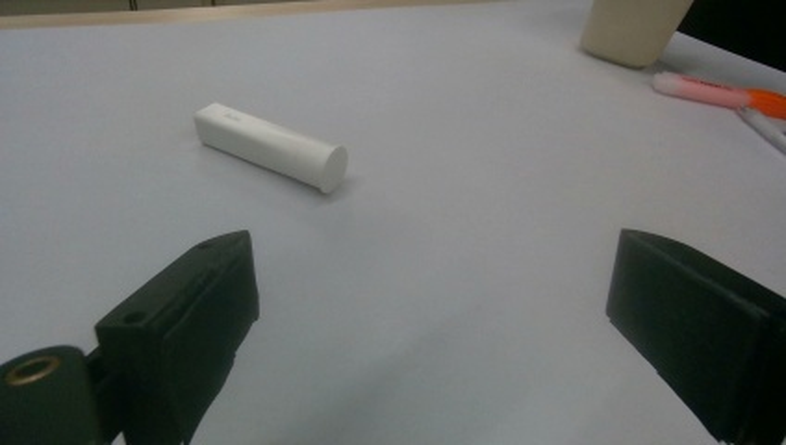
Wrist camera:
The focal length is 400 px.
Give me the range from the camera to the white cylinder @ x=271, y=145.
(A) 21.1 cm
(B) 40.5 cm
A
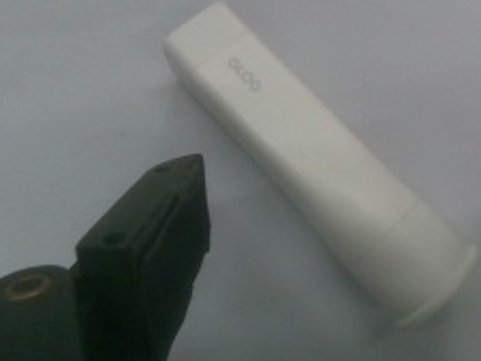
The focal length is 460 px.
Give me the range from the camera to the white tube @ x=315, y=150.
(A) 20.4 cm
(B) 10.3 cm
B
